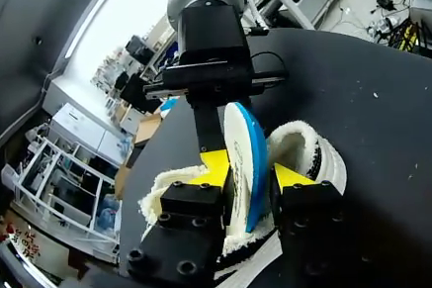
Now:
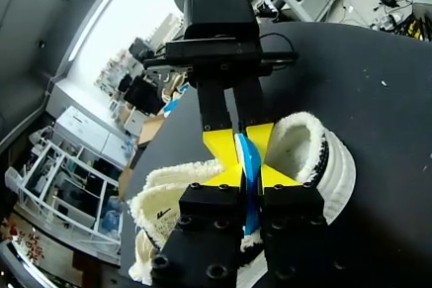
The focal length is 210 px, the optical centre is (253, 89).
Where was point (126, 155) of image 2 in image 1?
[121, 153]
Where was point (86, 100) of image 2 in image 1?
[82, 97]
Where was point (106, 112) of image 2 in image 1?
[102, 109]
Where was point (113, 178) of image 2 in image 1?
[109, 176]
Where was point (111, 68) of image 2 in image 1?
[107, 66]
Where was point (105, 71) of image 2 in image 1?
[101, 69]
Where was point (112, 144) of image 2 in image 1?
[108, 141]
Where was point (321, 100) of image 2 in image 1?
[316, 109]
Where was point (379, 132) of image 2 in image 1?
[369, 141]
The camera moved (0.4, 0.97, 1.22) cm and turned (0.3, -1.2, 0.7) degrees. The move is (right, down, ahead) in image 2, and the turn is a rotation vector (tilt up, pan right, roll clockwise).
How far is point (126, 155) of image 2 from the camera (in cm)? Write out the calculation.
Match in image 1: (121, 153)
Lens distortion: too large to triangulate
Depth by eye ~ 338.1 cm
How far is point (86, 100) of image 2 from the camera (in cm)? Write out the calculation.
Match in image 1: (82, 97)
Lens distortion: too large to triangulate
Depth by eye ~ 361.6 cm
